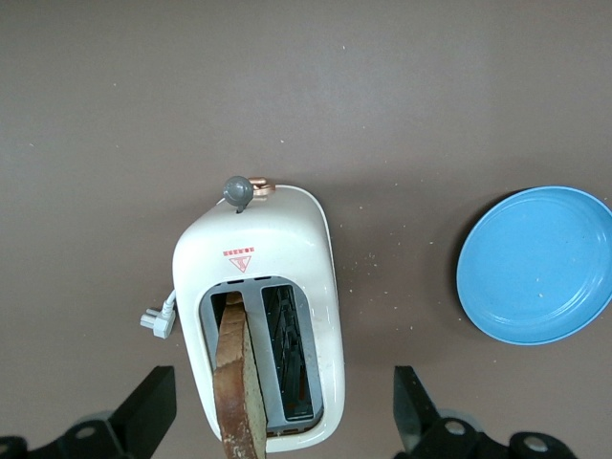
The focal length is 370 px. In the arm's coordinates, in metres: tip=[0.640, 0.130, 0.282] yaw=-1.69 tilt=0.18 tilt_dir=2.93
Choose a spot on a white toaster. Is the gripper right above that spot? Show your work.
White toaster: pixel (266, 252)
Going straight down, the gripper lands at: (298, 270)
Gap right in the picture: about -0.024 m
Gap up in the picture: about 0.014 m
Picture right, in the arm's axes = (cos(yaw), sin(yaw)) = (cos(-1.69), sin(-1.69)) = (-0.119, -0.993)
Picture up, in the arm's axes = (-sin(yaw), cos(yaw)) = (0.993, -0.119)
Move = gap right * picture right + gap up * picture up = -0.024 * (-0.119, -0.993) + 0.014 * (0.993, -0.119) = (0.017, 0.022) m
Goal = tip + move = (0.640, 0.130) + (0.017, 0.022) = (0.657, 0.152) m
Length of the move = sqrt(0.017^2 + 0.022^2) = 0.028 m
Lined up (within 0.02 m)? 0.028 >= 0.02, so no
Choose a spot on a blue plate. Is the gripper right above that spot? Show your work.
Blue plate: pixel (534, 270)
Going straight down, the gripper lands at: (298, 270)
Gap right in the picture: about 0.284 m
Gap up in the picture: about -0.067 m
Picture right, in the arm's axes = (cos(yaw), sin(yaw)) = (cos(-1.69), sin(-1.69)) = (-0.119, -0.993)
Picture up, in the arm's axes = (-sin(yaw), cos(yaw)) = (0.993, -0.119)
Move = gap right * picture right + gap up * picture up = 0.284 * (-0.119, -0.993) + (-0.067) * (0.993, -0.119) = (-0.100, -0.274) m
Goal = tip + move = (0.640, 0.130) + (-0.100, -0.274) = (0.540, -0.144) m
Length of the move = sqrt((-0.100)^2 + (-0.274)^2) = 0.292 m
Lined up (within 0.02 m)? 0.292 >= 0.02, so no
